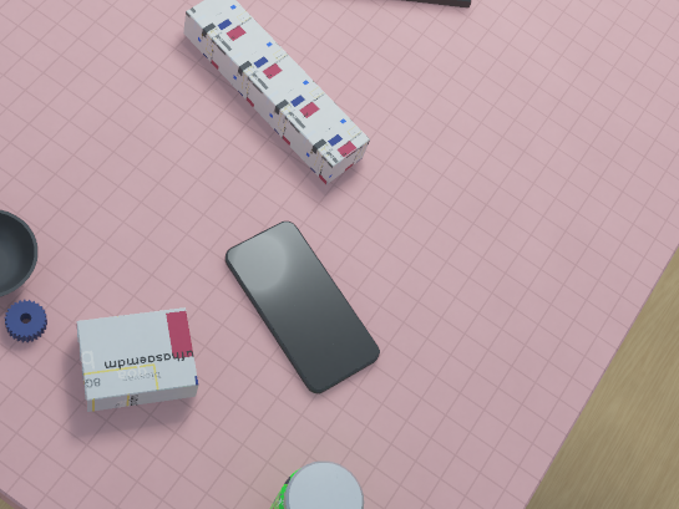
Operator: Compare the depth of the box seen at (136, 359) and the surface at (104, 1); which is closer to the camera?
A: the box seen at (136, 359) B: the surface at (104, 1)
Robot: A
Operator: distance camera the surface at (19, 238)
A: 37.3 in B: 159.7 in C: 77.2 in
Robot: A
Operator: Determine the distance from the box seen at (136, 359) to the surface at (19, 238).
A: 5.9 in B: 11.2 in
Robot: A
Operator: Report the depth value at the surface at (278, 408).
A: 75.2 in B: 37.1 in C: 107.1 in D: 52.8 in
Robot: B
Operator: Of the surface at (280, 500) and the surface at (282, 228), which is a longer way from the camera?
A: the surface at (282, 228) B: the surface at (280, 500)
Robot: A
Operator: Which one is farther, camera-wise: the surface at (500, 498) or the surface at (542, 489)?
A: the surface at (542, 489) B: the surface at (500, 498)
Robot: A
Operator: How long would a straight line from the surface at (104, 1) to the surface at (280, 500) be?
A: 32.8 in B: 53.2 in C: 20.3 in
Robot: C
